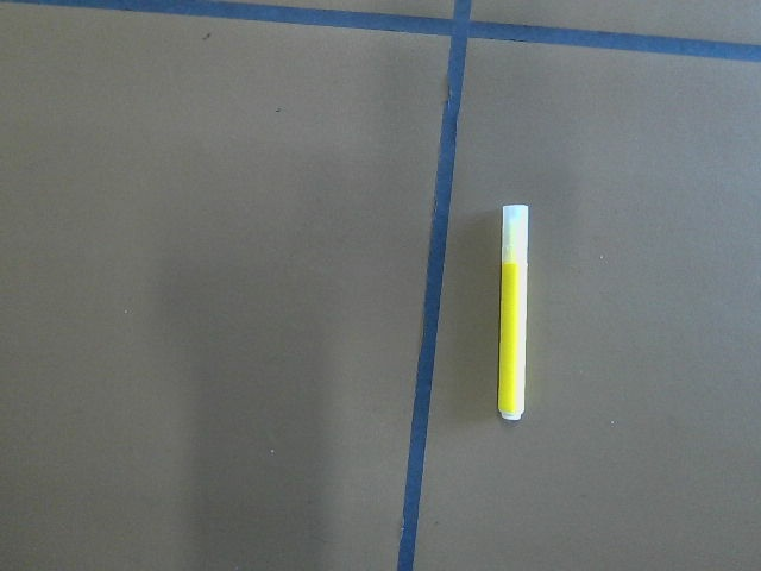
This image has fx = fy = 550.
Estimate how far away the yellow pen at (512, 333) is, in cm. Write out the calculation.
Actual span ≈ 13.2 cm
Endpoints: (511, 419), (515, 205)
Span in the image = √((515 - 511)² + (419 - 205)²) = 214 px
Distance = focal length × actual span / span in the image = 550 × 13.2 / 214 = 33.9 cm
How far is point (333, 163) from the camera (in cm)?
34.9
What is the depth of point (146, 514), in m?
0.362
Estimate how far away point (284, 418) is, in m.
0.356
